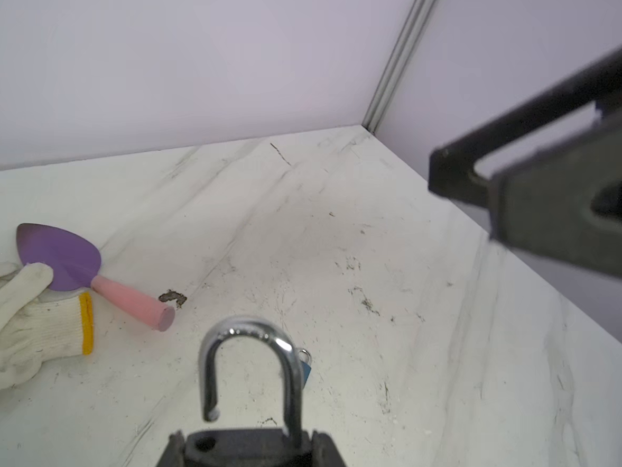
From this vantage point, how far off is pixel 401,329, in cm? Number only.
48.0
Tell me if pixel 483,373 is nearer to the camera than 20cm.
No.
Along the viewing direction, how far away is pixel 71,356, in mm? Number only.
304
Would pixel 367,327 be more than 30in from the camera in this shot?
No.
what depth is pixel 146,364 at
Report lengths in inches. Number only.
13.0
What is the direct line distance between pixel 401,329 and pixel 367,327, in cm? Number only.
4.8
